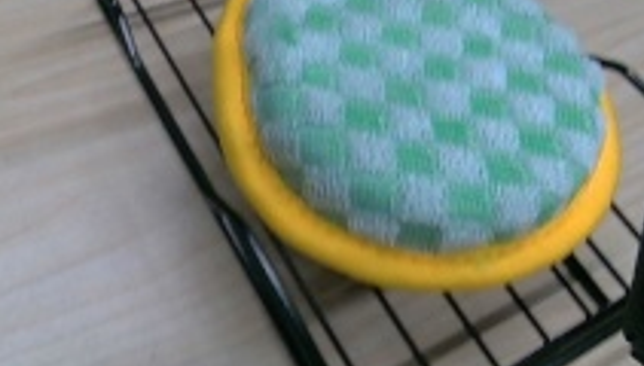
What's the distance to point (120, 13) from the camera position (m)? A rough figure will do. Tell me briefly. 0.23 meters or so.
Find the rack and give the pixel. (178, 114)
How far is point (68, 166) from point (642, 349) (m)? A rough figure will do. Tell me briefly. My estimate is 0.18 meters.
